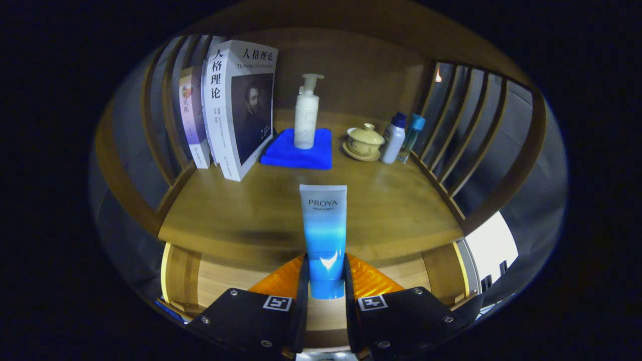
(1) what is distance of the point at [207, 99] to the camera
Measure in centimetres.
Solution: 14.2
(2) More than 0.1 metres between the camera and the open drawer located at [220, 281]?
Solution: yes
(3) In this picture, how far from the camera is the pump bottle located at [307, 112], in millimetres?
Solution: 269
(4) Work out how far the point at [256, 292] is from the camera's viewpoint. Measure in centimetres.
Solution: 7.3
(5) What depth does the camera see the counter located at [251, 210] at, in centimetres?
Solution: 21.9
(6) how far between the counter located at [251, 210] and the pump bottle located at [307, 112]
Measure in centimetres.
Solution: 21.3
